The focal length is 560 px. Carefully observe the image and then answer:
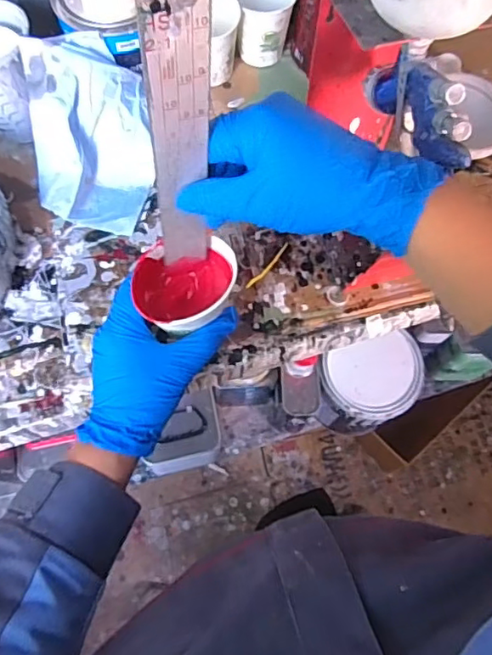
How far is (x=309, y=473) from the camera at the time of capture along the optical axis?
1360 mm

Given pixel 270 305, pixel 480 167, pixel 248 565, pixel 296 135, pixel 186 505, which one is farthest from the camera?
pixel 186 505

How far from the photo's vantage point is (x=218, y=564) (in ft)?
1.238

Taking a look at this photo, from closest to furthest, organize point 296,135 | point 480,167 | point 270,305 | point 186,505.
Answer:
point 296,135 < point 270,305 < point 480,167 < point 186,505

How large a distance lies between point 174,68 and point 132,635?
1.026 ft

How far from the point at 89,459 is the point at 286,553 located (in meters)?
0.149

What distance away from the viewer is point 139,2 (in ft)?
0.695

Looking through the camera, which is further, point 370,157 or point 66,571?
point 66,571

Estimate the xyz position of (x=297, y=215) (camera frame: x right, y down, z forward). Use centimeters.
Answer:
(3.0, -6.5, 30.8)

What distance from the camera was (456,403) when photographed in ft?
3.923

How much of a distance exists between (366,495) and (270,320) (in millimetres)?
956

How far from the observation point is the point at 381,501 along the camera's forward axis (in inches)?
53.21

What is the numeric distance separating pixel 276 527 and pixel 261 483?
0.983 m

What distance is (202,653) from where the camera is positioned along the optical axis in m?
0.293

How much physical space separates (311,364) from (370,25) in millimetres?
579

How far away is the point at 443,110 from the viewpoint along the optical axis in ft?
1.196

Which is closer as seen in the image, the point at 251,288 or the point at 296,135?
the point at 296,135

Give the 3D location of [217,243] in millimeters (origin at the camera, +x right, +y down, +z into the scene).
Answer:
(-20, -65, 413)

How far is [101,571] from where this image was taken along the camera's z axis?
1.290 ft

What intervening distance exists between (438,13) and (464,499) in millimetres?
1262

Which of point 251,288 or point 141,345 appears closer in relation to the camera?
point 141,345

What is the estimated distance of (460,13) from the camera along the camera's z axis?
312 millimetres

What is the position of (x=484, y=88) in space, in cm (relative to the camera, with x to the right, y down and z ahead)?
(27.7, -27.8, 60.5)
